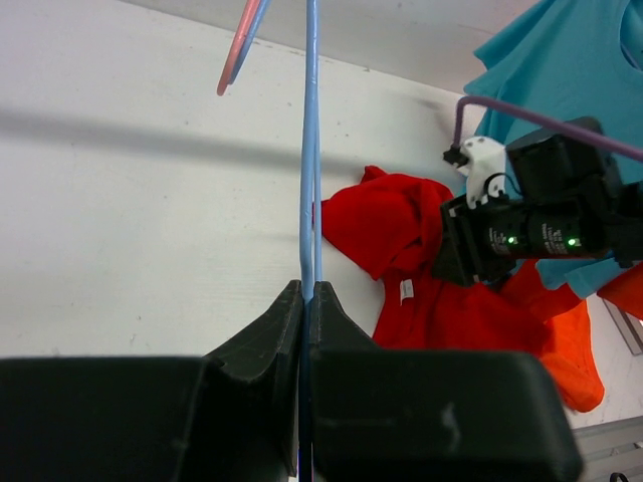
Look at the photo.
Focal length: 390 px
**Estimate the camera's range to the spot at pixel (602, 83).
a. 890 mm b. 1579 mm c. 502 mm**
c.

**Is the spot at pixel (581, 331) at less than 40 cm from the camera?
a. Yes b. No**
b.

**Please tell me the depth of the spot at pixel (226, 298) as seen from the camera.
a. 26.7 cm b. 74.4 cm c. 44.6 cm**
c.

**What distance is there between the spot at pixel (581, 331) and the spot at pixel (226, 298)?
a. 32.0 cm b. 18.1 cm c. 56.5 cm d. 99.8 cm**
c.

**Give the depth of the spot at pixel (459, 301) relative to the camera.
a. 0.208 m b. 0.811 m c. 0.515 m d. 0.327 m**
c.

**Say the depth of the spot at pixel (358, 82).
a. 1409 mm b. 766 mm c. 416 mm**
b.

